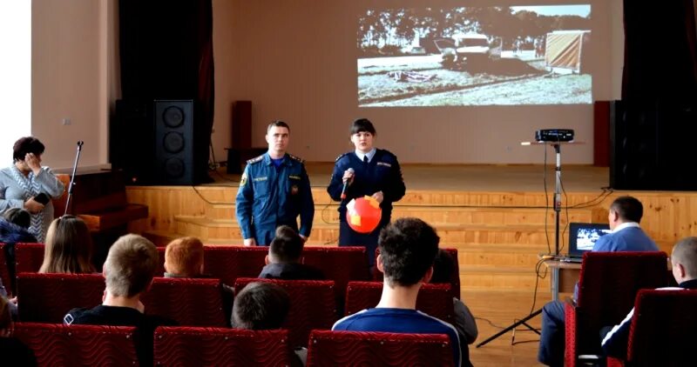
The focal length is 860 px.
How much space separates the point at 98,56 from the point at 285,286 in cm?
671

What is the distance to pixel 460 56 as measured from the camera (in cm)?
1476

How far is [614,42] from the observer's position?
14.4 metres

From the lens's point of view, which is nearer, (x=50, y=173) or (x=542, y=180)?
(x=50, y=173)

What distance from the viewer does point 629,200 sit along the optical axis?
453 centimetres

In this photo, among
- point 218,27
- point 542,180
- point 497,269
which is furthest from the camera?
point 218,27

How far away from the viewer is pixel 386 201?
18.5ft

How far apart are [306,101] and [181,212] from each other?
629 cm

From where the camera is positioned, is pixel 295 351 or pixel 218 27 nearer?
pixel 295 351

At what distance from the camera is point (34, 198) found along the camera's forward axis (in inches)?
238

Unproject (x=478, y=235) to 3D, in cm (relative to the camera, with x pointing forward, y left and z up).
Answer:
(818, -124, -49)

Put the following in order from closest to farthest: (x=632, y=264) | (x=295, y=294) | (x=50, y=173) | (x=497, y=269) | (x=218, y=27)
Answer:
(x=295, y=294) < (x=632, y=264) < (x=50, y=173) < (x=497, y=269) < (x=218, y=27)

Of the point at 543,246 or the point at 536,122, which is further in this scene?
the point at 536,122

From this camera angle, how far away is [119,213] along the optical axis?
8273 millimetres

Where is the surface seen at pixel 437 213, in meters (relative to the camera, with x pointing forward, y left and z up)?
(8.52, -0.88, -0.30)

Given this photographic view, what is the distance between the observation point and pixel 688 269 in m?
3.45

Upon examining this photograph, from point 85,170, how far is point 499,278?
176 inches

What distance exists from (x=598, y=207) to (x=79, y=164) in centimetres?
531

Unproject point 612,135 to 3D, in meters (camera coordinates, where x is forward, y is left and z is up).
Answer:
(8.86, -2.72, 0.50)

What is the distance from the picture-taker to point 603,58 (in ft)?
47.5

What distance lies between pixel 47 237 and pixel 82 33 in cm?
558

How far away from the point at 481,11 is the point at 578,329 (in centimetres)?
1184

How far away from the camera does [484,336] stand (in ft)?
18.7
